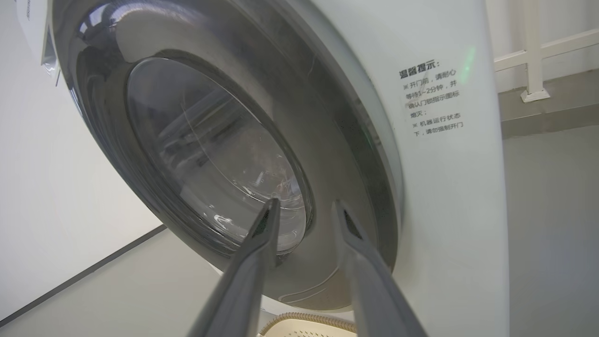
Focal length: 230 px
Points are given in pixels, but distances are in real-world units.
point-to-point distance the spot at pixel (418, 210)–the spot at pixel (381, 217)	6 centimeters
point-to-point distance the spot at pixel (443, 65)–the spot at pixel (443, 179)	8 centimeters
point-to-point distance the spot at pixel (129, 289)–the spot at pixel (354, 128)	132 centimeters
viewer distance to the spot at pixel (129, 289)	101 centimeters
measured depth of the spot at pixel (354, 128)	12 centimeters
